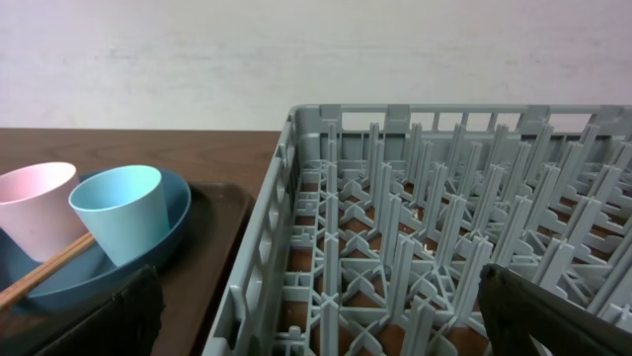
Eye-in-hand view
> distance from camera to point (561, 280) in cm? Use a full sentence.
Measured from the camera, point (561, 280) is 29.8 centimetres away.
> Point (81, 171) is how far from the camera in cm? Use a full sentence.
In camera coordinates, point (81, 171) has a depth of 50.2 centimetres.
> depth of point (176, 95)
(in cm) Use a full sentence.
Relative to the camera, point (176, 95) sits at a depth of 60.3 centimetres.
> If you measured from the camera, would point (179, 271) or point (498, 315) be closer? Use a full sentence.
Comparing point (179, 271) and point (498, 315), the smaller distance from the camera belongs to point (498, 315).
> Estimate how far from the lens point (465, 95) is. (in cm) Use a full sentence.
From the viewpoint of this photo, point (465, 95) is 56.1 centimetres away.
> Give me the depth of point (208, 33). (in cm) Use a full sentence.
Looking through the camera, point (208, 33) is about 54.3 centimetres away.
